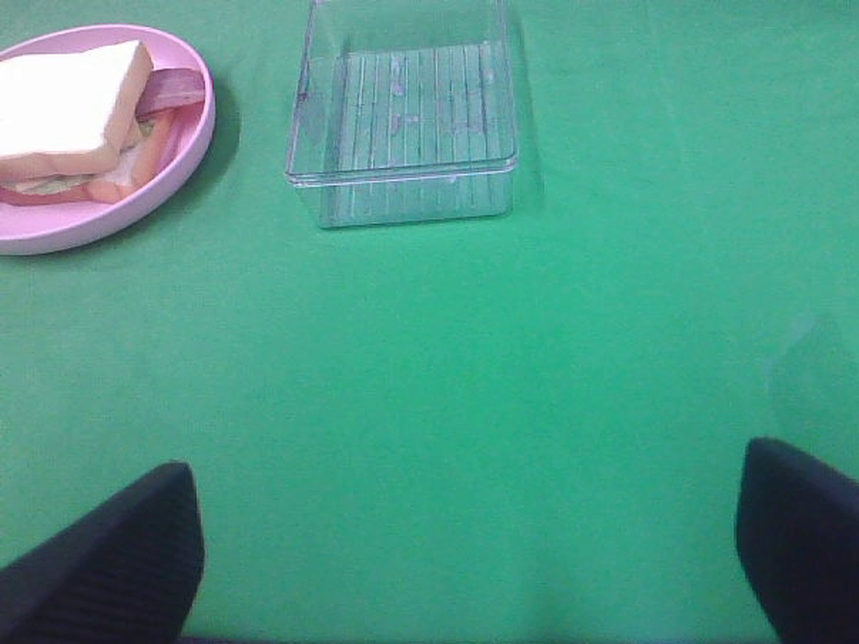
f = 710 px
Prompt: Which side of the fingers is the bread slice at column 67, row 106 on, and how far over?
Response: 0.236m left

Prompt: Question for the scene: gripper goes 0.2m ahead in its facing direction — is the bread slice at column 67, row 106 still beyond it? (yes/no)
Response: Yes

